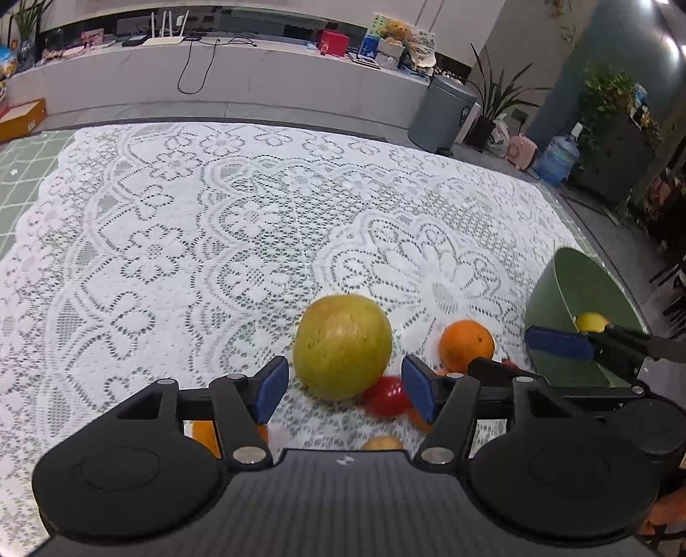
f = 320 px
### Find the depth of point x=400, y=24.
That's 1.315 m.

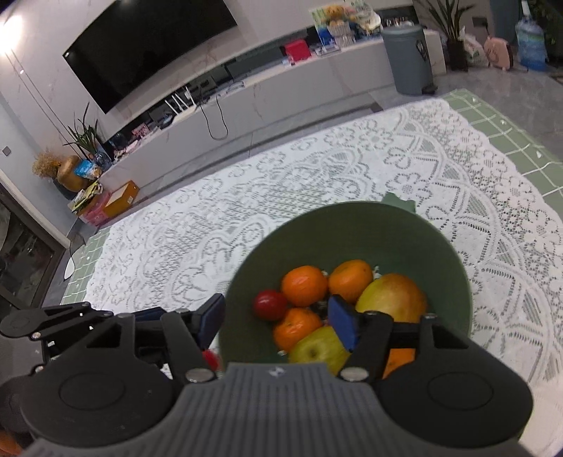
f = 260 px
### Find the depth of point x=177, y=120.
That's 1.627 m.

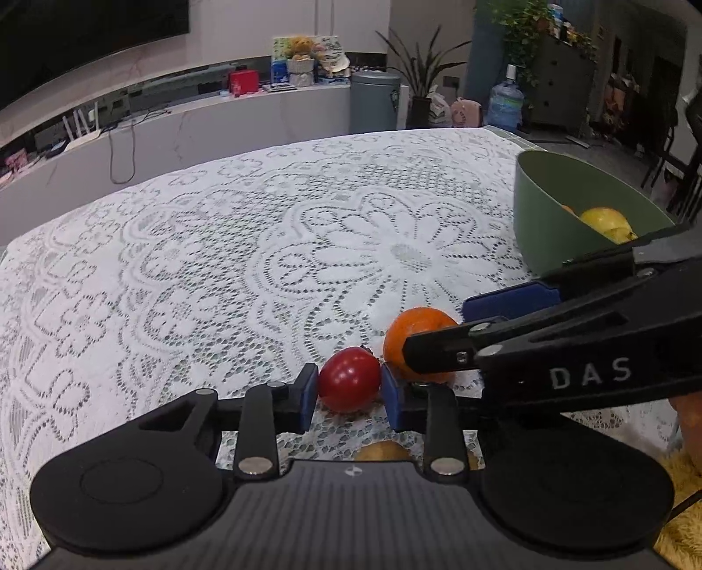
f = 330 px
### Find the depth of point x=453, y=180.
That's 0.384 m.

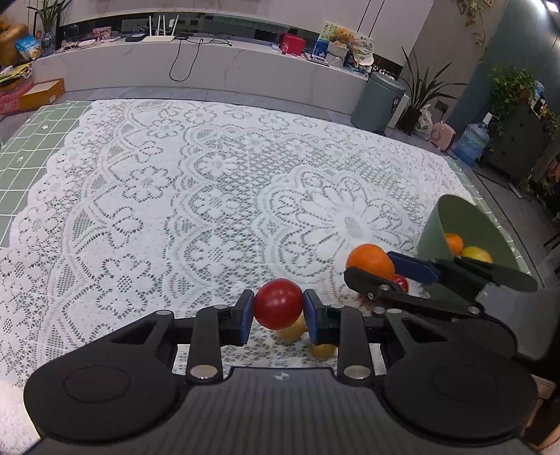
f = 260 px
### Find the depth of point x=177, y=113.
That's 0.421 m.

